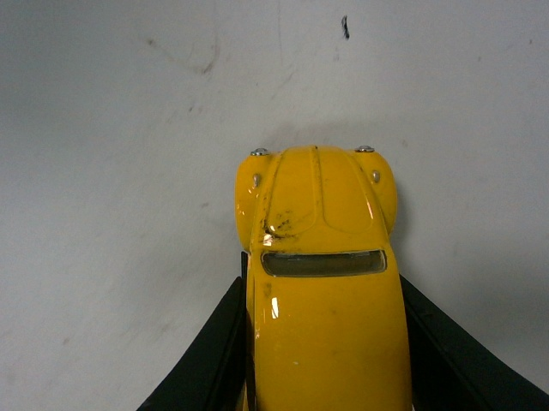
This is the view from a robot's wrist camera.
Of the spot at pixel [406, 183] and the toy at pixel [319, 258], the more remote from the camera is the spot at pixel [406, 183].
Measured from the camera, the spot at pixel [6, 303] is 0.112 m away.
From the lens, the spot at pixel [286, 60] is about 0.133 m away.
